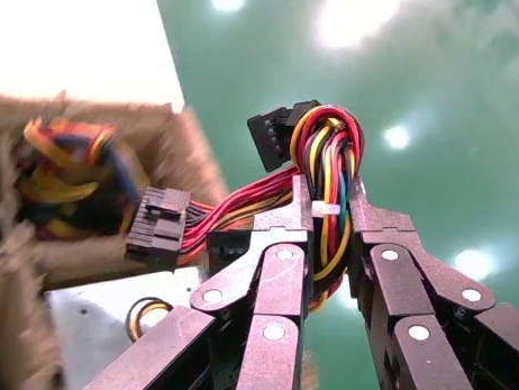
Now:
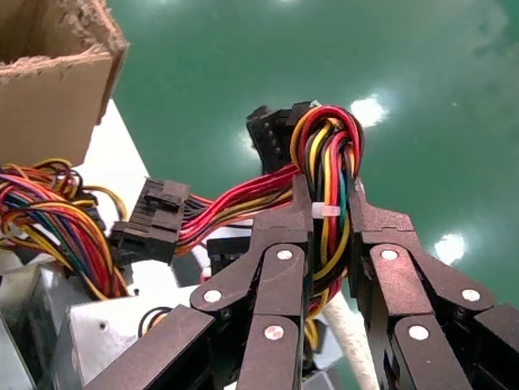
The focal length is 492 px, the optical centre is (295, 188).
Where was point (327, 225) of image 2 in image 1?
moved
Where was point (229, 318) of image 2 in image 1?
on the gripper
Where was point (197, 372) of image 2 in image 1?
on the gripper
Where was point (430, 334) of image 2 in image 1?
on the gripper
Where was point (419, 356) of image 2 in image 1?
on the gripper
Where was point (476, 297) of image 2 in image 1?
on the gripper
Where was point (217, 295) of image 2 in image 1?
on the gripper
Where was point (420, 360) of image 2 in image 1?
on the gripper
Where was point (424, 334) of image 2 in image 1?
on the gripper
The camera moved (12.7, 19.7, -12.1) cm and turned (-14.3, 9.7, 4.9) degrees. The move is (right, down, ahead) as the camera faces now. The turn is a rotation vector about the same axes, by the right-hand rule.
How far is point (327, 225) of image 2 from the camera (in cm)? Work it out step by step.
In image 1: it moved, so can't triangulate
Estimated depth ~ 14.5 cm
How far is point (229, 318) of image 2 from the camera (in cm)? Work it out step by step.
In image 1: it moves with the camera, so can't triangulate
Estimated depth ~ 9.9 cm
